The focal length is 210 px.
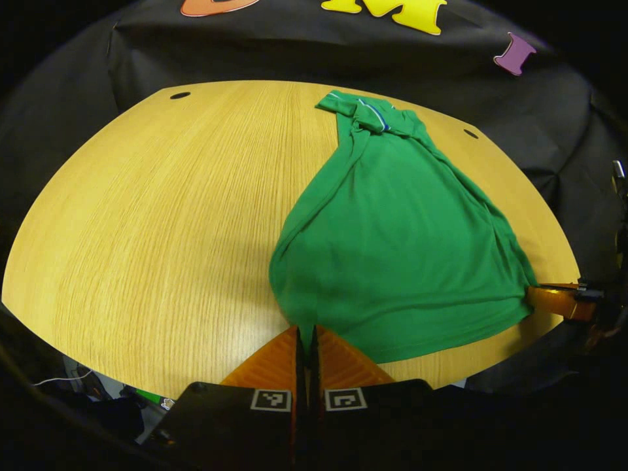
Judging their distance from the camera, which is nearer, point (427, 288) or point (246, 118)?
point (427, 288)

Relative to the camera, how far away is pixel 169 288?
13.3 centimetres

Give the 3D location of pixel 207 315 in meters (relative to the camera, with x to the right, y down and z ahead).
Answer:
(-0.078, 0.068, 0.131)

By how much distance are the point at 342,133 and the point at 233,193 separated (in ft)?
0.628

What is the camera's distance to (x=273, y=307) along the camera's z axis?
5.69 inches

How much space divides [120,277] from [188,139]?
0.224 meters

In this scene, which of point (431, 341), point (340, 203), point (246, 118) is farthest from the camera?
point (246, 118)

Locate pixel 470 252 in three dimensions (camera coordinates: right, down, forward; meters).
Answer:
(0.173, 0.020, 0.183)

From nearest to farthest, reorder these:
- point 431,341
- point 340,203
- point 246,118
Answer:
point 431,341, point 340,203, point 246,118

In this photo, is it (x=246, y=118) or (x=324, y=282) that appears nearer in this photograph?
(x=324, y=282)

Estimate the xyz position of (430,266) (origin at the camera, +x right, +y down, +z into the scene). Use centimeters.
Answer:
(10.8, 3.2, 17.0)

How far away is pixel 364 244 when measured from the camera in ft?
0.566

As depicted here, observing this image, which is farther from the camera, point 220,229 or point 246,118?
point 246,118

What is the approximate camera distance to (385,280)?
0.516 ft

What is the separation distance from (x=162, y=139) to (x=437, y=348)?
1.446ft

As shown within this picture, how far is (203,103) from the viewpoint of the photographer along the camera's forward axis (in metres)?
0.305

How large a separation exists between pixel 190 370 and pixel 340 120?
40.9cm

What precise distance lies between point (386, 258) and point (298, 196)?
0.106m

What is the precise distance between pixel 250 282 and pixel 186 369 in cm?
9.8

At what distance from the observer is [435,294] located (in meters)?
0.155

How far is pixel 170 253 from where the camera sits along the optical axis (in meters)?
0.147

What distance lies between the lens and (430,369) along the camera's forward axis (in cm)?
12.4

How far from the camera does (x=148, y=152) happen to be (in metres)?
0.204
